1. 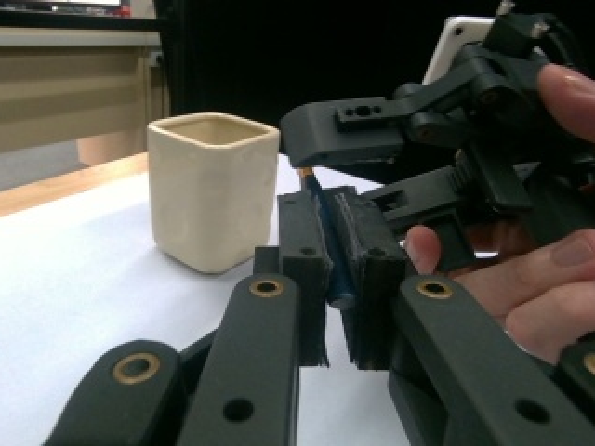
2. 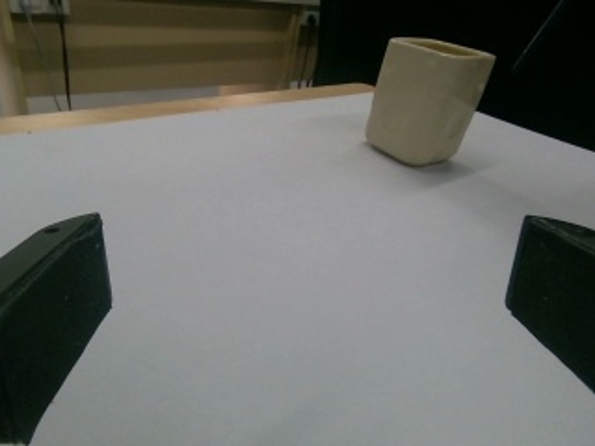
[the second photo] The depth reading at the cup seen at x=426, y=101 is 369 mm.
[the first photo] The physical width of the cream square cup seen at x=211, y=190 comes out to 97 mm.
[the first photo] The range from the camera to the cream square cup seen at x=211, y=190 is 282 mm.
